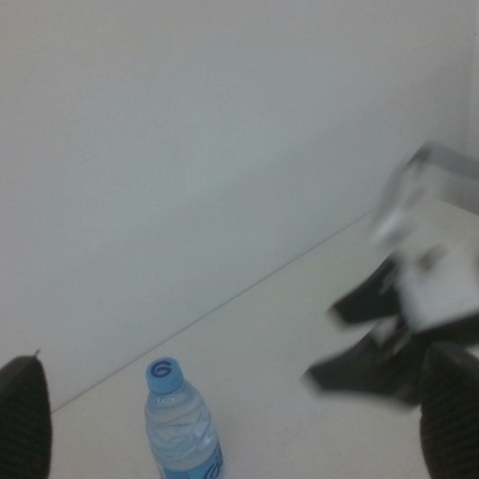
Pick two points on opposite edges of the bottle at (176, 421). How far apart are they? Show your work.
Physical size ≈ 5.9 cm
Edge pixels: (146, 430), (208, 413)
Apparent size = √((208 − 146)² + (430 − 413)²) = 64 px
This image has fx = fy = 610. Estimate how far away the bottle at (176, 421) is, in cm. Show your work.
Depth = focal length × physical size ÷ apparent size = 610 × 5.9 ÷ 64 = 56.2 cm
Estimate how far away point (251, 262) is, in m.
0.817
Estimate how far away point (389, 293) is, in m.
0.437
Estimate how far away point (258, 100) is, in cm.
70.1
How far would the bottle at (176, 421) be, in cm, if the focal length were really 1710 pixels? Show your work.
Depth = focal length × physical size ÷ apparent size = 1710 × 5.9 ÷ 64 = 157.6 cm
